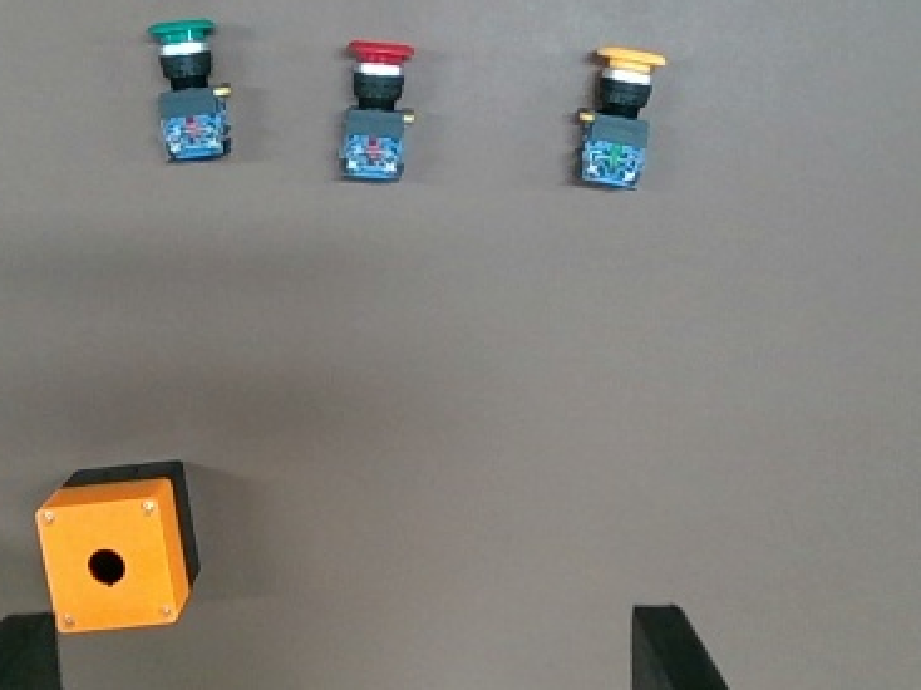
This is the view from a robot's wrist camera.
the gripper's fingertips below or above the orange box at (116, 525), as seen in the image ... below
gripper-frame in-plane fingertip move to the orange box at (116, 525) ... left: 15.4 cm, down: 13.0 cm
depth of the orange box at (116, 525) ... 55.6 cm
